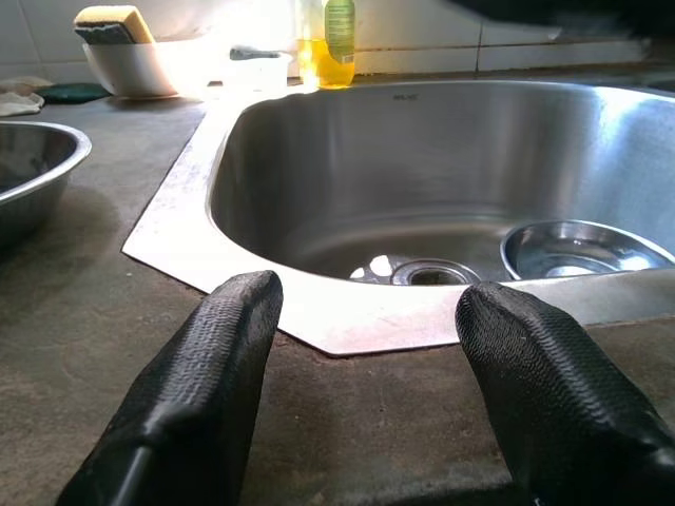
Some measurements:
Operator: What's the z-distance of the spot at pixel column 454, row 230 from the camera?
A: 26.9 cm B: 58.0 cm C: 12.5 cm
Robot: B
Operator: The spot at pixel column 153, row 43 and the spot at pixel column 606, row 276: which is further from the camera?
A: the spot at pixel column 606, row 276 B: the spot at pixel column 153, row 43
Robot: B
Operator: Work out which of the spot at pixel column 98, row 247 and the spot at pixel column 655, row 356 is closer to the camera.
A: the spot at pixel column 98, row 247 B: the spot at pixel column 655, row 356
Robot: B
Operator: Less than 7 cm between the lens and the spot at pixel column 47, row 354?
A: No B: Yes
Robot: A
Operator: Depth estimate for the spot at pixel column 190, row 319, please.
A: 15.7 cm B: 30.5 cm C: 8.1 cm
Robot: C
